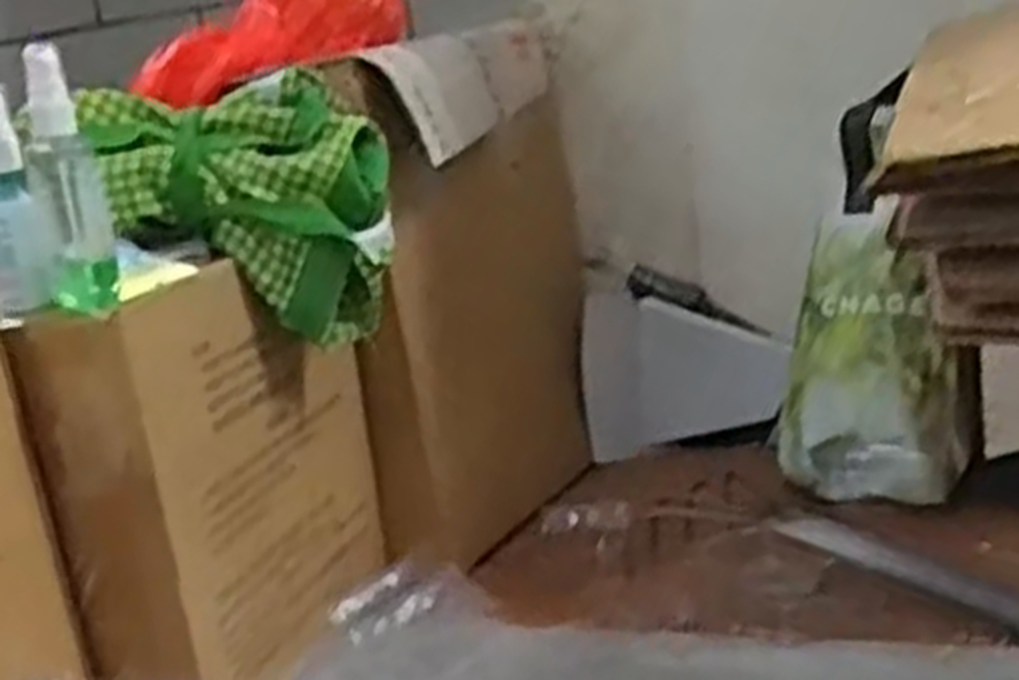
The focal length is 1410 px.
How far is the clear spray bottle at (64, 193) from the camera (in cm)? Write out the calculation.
Opposite edges: (35, 42), (96, 314)
Actual span: about 14.6 cm
Span in pixels = sqrt((96 - 35)^2 + (314 - 42)^2) = 279 px
Depth = focal length * actual span / span in pixels = 1410 * 14.6 / 279 = 73.8 cm
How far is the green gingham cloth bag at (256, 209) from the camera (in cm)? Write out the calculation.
Opposite edges: (83, 136), (383, 136)
Actual span: about 18.5 cm
Span in pixels = 383 - 83 = 300 px
Depth = focal length * actual span / span in pixels = 1410 * 18.5 / 300 = 87.0 cm
